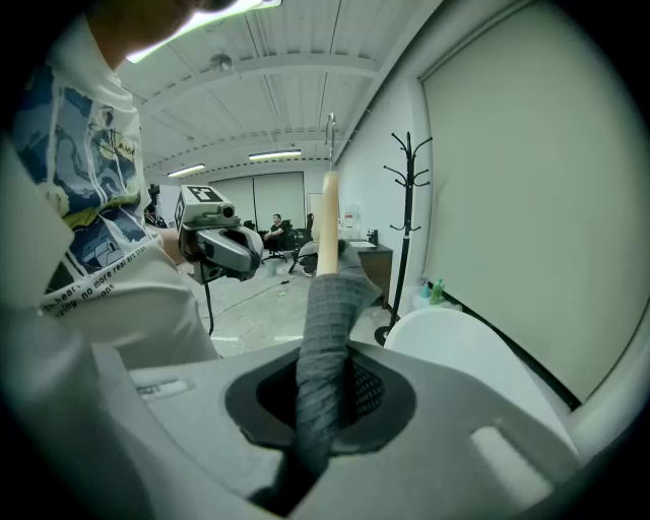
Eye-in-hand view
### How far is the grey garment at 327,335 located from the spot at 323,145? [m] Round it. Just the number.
4.50

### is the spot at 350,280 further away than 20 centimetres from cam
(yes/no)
No.

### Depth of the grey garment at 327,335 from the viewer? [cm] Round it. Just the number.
7

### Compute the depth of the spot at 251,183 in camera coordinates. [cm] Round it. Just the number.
432

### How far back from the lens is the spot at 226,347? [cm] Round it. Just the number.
119

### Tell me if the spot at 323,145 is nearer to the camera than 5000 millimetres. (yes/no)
Yes.

